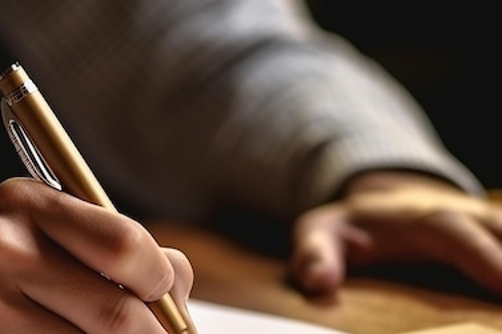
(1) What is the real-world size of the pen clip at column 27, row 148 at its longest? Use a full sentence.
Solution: Based on the photo, the length of the pen clip at column 27, row 148 is estimated at 3.8 centimetres.
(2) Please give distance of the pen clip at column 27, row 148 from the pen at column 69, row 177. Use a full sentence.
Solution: Measured point to point, the pen clip at column 27, row 148 and the pen at column 69, row 177 are 2.3 centimetres apart.
